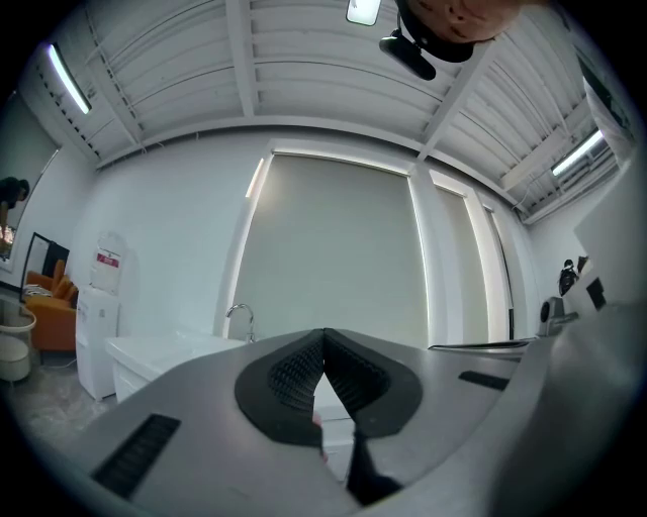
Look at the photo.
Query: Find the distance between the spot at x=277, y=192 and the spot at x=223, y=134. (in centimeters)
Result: about 105.3 cm
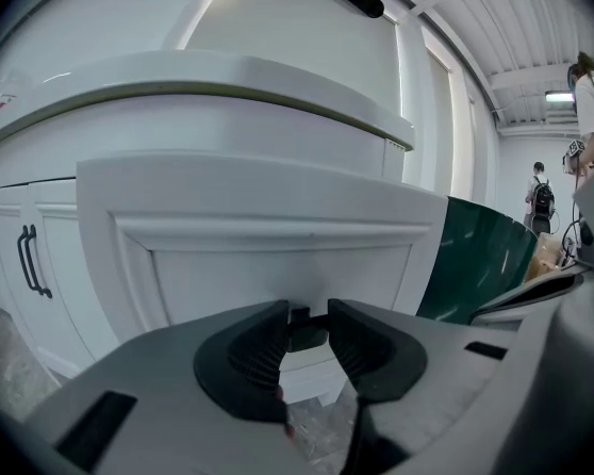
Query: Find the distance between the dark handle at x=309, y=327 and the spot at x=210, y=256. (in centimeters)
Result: about 7.6 cm
